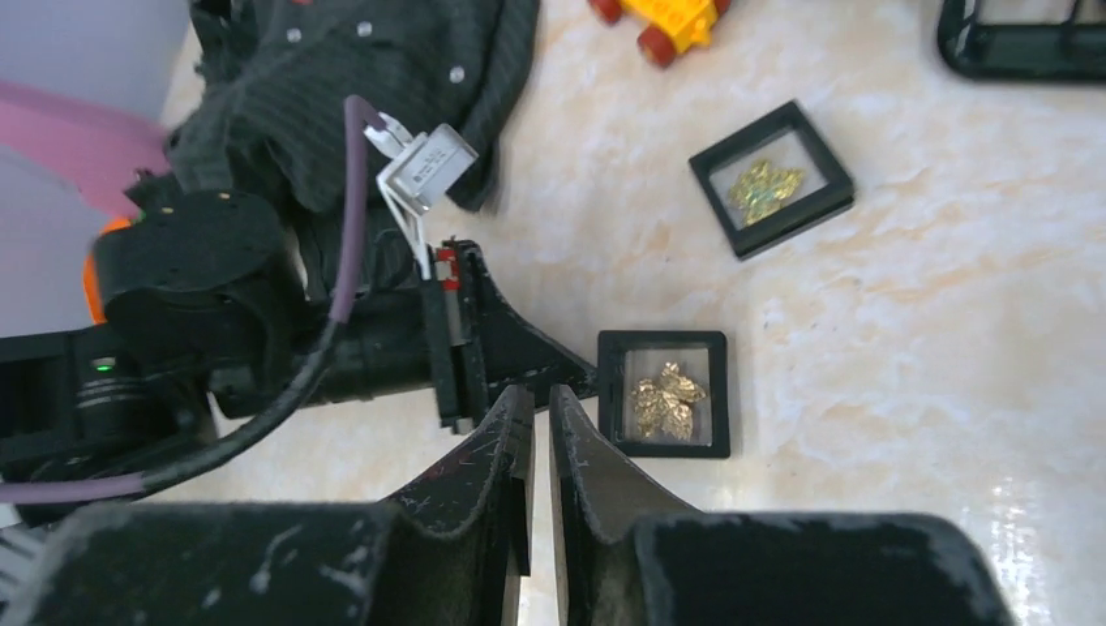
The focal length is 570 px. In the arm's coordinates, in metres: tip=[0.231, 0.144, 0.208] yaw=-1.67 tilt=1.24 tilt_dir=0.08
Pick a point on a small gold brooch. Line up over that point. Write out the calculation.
Small gold brooch: at (661, 397)
Where the gripper would land: (700, 455)
Error right in the picture ≈ -0.022 m
Error up in the picture ≈ 0.035 m
Picture right, in the arm's axes = (cos(yaw), sin(yaw)) = (cos(-1.67), sin(-1.67)) = (-0.099, -0.995)
Picture up, in the arm's axes = (-sin(yaw), cos(yaw)) = (0.995, -0.099)
Move = error right × picture right + error up × picture up = -0.022 × (-0.099, -0.995) + 0.035 × (0.995, -0.099) = (0.037, 0.018) m
New position = tip + move = (0.231, 0.144) + (0.037, 0.018) = (0.268, 0.162) m
Length of the move = √(0.037² + 0.018²) = 0.041 m
Already lined up (within 0.02 m)? 0.041 ≥ 0.02, so no
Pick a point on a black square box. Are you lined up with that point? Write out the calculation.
Black square box: at (781, 133)
Where the gripper would land: (700, 455)
Error right in the picture ≈ 0.066 m
Error up in the picture ≈ 0.184 m
Picture right, in the arm's axes = (cos(yaw), sin(yaw)) = (cos(-1.67), sin(-1.67)) = (-0.099, -0.995)
Picture up, in the arm's axes = (-sin(yaw), cos(yaw)) = (0.995, -0.099)
Move = error right × picture right + error up × picture up = 0.066 × (-0.099, -0.995) + 0.184 × (0.995, -0.099) = (0.177, -0.084) m
New position = tip + move = (0.231, 0.144) + (0.177, -0.084) = (0.408, 0.060) m
Length of the move = √(0.177² + (-0.084)²) = 0.196 m
Lined up (within 0.02 m)? 0.196 ≥ 0.02, so no
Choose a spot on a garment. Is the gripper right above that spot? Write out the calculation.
Garment: at (432, 58)
Where the gripper would land: (700, 455)
Error right in the picture ≈ -0.172 m
Error up in the picture ≈ 0.306 m
Picture right, in the arm's axes = (cos(yaw), sin(yaw)) = (cos(-1.67), sin(-1.67)) = (-0.099, -0.995)
Picture up, in the arm's axes = (-sin(yaw), cos(yaw)) = (0.995, -0.099)
Move = error right × picture right + error up × picture up = -0.172 × (-0.099, -0.995) + 0.306 × (0.995, -0.099) = (0.321, 0.141) m
New position = tip + move = (0.231, 0.144) + (0.321, 0.141) = (0.552, 0.285) m
Length of the move = √(0.321² + 0.141²) = 0.351 m
Lined up (within 0.02 m)? 0.351 ≥ 0.02, so no
